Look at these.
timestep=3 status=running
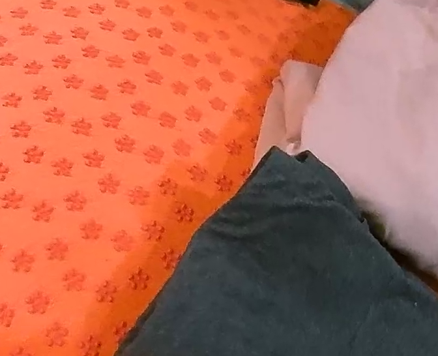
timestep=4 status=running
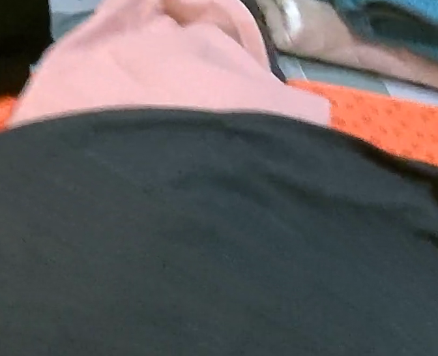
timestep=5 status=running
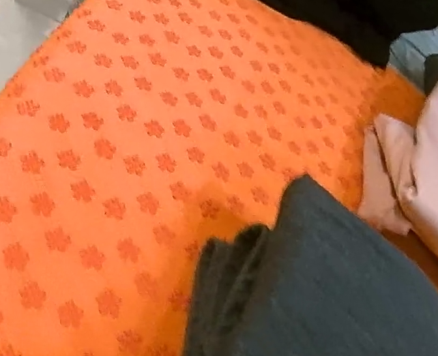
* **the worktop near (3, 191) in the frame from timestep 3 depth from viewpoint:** 23.4 centimeters.
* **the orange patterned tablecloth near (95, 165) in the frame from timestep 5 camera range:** 23.3 centimeters.
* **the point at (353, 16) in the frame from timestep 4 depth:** 42.4 centimeters.
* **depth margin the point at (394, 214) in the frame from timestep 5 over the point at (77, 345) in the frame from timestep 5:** 12.2 centimeters.
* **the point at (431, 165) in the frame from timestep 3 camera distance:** 27.9 centimeters.
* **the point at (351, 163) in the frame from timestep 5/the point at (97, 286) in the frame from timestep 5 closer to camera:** The point at (97, 286) in the frame from timestep 5.
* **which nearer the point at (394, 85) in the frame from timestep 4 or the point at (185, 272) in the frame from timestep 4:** The point at (185, 272) in the frame from timestep 4.
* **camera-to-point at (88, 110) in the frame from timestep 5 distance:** 24.9 centimeters.
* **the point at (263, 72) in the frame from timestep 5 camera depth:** 35.7 centimeters.
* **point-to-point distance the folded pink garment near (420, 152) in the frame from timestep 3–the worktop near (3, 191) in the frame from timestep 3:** 23.6 centimeters.
